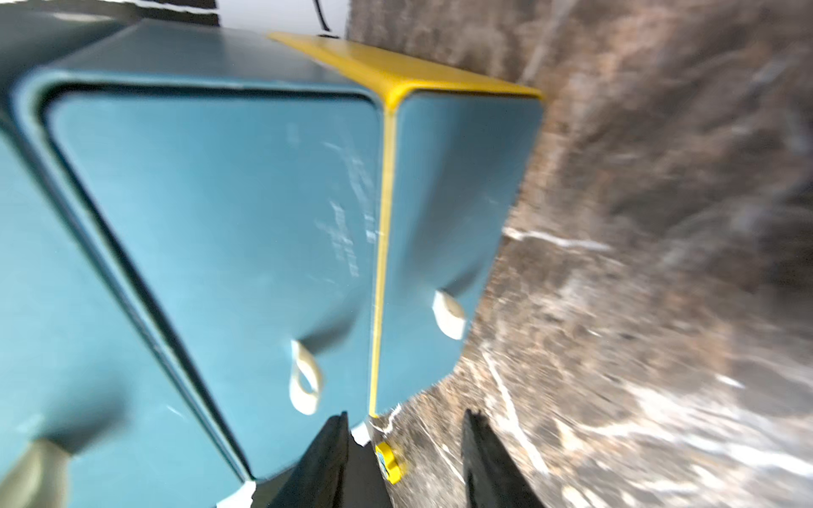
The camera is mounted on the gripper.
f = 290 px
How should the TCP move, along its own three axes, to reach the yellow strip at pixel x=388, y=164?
0.6 centimetres left / 7.2 centimetres up / 3.4 centimetres forward
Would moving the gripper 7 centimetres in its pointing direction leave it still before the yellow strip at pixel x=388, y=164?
no
